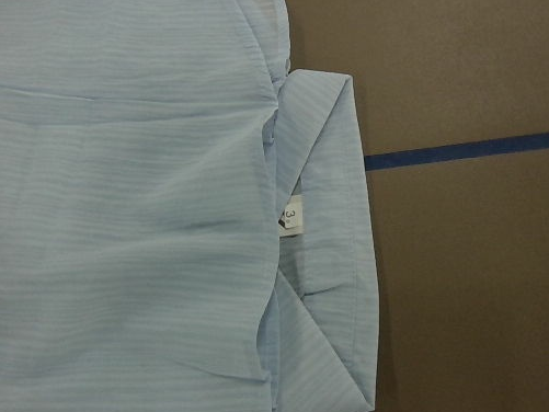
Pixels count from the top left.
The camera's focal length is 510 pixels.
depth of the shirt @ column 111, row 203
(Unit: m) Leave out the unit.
0.333
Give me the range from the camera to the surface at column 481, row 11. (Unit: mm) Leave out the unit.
323
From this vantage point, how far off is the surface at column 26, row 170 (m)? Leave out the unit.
0.352
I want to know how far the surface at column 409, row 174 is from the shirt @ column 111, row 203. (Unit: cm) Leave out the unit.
19.0
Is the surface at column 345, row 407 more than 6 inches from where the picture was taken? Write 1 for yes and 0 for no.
1
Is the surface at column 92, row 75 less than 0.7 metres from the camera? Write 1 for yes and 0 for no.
1
